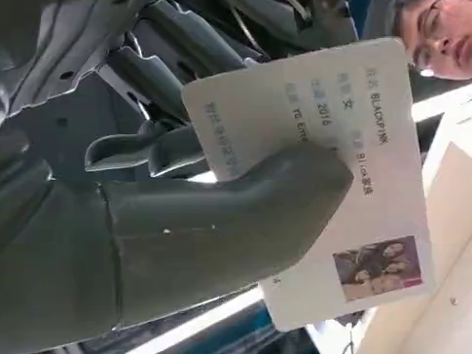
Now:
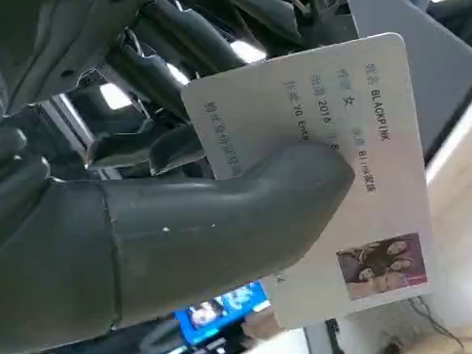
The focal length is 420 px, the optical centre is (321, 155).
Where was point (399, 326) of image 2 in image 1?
out of view
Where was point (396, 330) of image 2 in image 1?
out of view
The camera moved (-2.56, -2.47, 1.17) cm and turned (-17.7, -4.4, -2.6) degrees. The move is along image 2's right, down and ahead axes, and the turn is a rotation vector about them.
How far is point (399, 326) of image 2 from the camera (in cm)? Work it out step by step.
In image 1: out of view, so can't triangulate
Estimated depth ≈ 119.9 cm
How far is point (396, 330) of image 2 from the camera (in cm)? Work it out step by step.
In image 1: out of view, so can't triangulate
Estimated depth ≈ 119.6 cm
